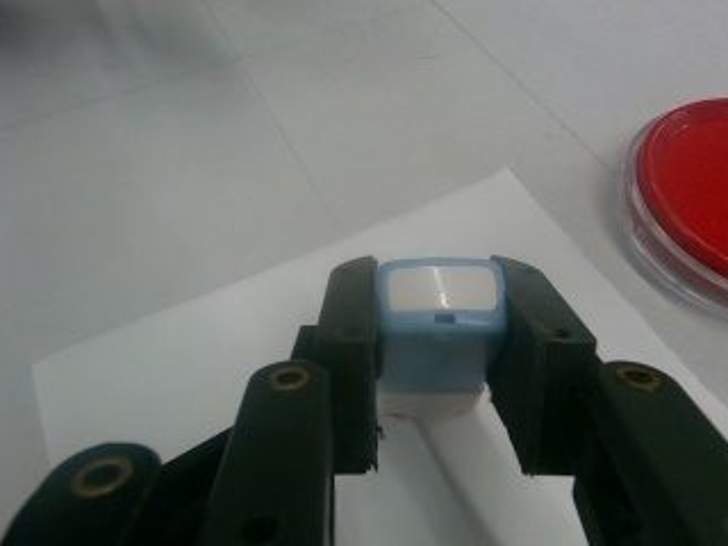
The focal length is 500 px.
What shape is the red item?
Round, like a disc.

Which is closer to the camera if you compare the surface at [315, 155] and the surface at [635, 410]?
the surface at [635, 410]

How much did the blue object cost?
I can't tell from the photo.

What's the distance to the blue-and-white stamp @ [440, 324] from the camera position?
83 millimeters

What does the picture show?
A black gripper holds a small light-blue and white boxy object over a sheet of white paper, with a round red item in a clear case off to the right.

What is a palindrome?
It's a word or phrase that reads the same forwards and backwards, such as "level".

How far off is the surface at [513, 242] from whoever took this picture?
149 millimeters

